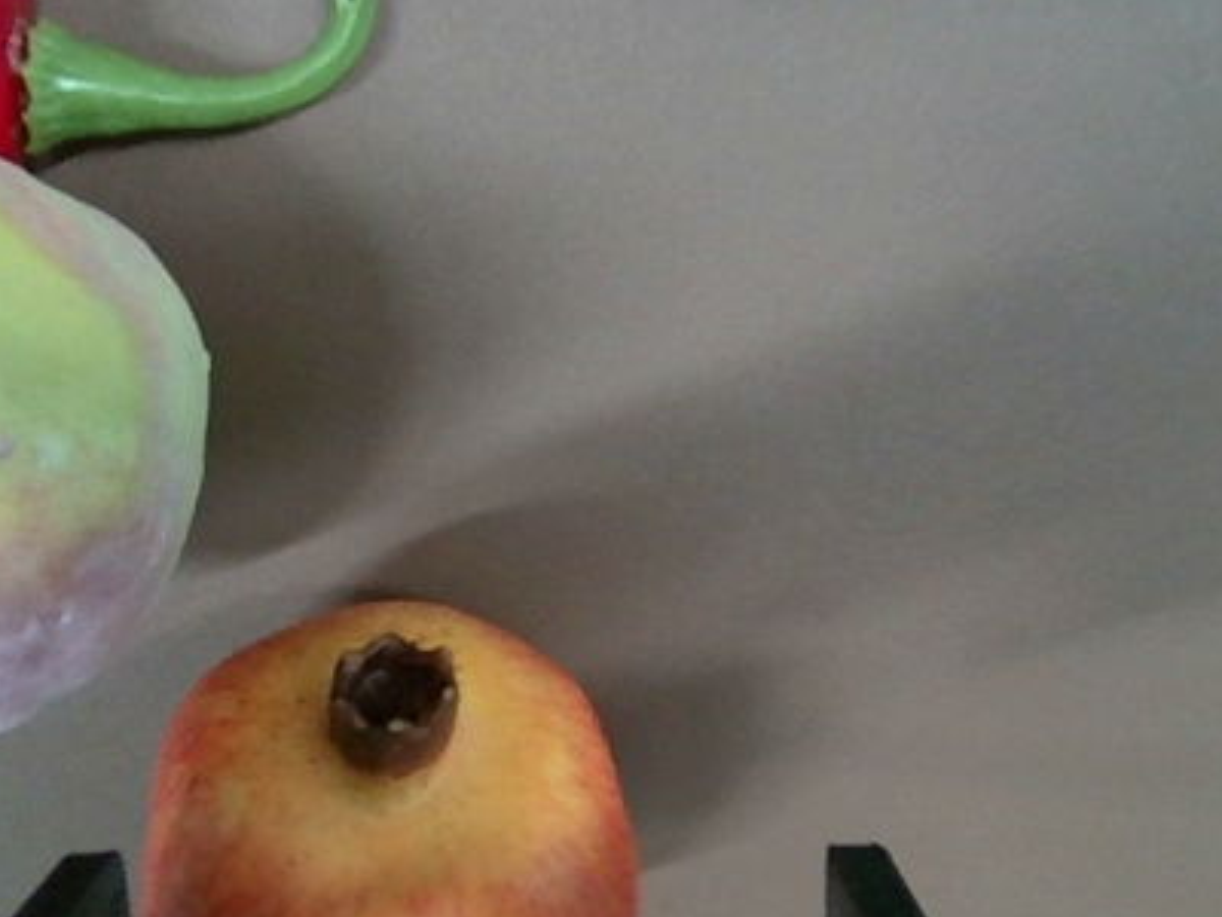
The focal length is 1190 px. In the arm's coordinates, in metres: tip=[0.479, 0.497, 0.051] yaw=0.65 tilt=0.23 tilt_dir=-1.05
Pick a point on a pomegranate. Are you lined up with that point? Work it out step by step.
Pomegranate: at (392, 894)
Where the gripper would land: (479, 869)
Error right in the picture ≈ -0.008 m
Error up in the picture ≈ 0.015 m, after correcting for the viewing angle (in raw pixels, the point is below the landing spot)
Picture right, in the arm's axes = (cos(yaw), sin(yaw)) = (cos(0.65), sin(0.65)) = (0.796, 0.605)
Picture up, in the arm's axes = (-sin(yaw), cos(yaw)) = (-0.605, 0.796)
Move = error right × picture right + error up × picture up = -0.008 × (0.796, 0.605) + 0.015 × (-0.605, 0.796) = (-0.015, 0.007) m
New position = tip + move = (0.479, 0.497) + (-0.015, 0.007) = (0.464, 0.504) m
Distance to move = √((-0.015)² + 0.007²) = 0.017 m
Lined up (within 0.02 m)? 0.017 < 0.02, so yes
